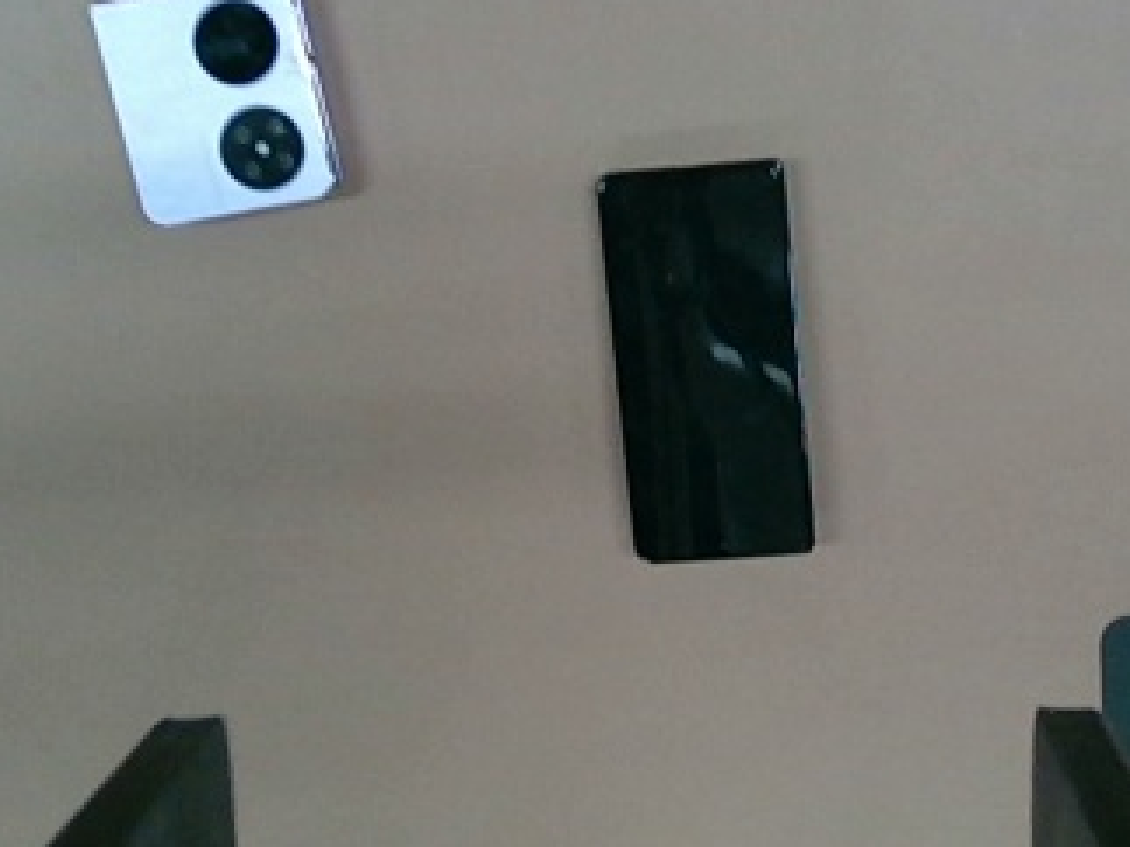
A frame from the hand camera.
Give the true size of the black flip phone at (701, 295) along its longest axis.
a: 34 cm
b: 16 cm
b
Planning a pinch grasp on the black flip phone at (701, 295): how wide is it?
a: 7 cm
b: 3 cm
a
